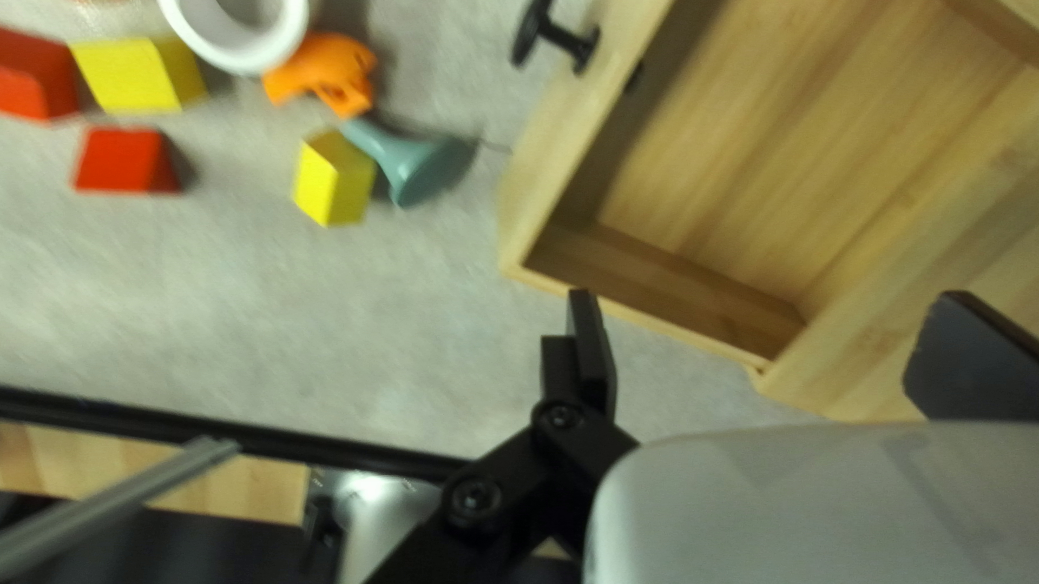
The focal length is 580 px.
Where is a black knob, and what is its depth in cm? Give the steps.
Location: (536, 27)
Opposite edges: (518, 28), (593, 52)
Apparent size = sqrt((593 - 518)**2 + (52 - 28)**2) = 79 px
Physical size ~ 2.9 cm
Distance = focal length * physical size / apparent size = 580 * 2.9 / 79 = 21.3 cm
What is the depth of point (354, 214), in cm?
34.2
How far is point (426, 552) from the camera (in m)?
0.09
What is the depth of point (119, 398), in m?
0.48
